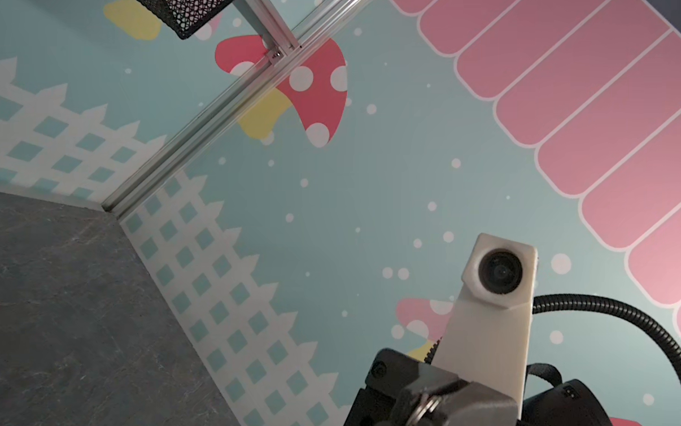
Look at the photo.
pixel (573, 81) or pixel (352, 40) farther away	Pixel (352, 40).
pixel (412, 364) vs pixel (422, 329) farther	Pixel (422, 329).
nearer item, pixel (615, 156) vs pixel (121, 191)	Pixel (615, 156).
